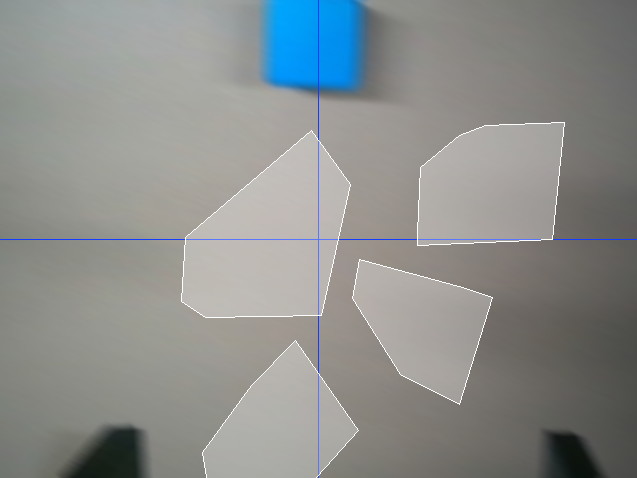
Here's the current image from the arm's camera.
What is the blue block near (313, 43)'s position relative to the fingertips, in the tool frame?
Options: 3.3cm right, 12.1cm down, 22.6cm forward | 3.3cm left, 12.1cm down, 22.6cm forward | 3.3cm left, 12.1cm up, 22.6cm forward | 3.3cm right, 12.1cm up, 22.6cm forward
3.3cm left, 12.1cm up, 22.6cm forward
